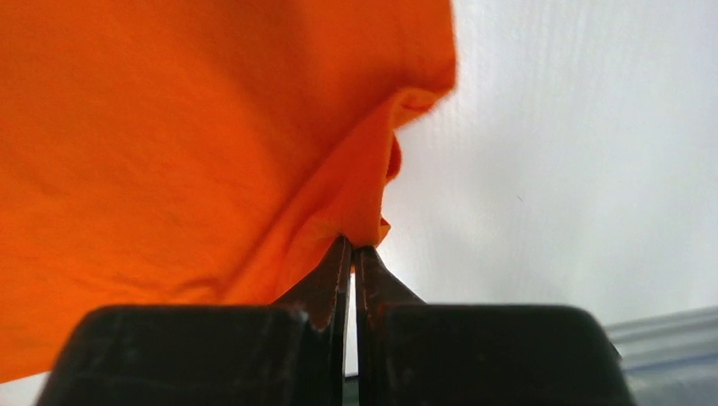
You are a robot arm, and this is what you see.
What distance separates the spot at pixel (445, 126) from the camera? about 6.7 inches
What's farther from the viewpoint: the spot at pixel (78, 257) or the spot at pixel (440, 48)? the spot at pixel (78, 257)
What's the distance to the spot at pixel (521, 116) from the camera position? about 6.7 inches
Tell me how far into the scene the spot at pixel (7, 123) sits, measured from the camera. about 6.0 inches
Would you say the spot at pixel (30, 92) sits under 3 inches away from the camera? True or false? false
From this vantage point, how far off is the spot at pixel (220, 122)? about 6.2 inches
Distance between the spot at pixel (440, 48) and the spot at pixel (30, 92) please about 6.5 inches
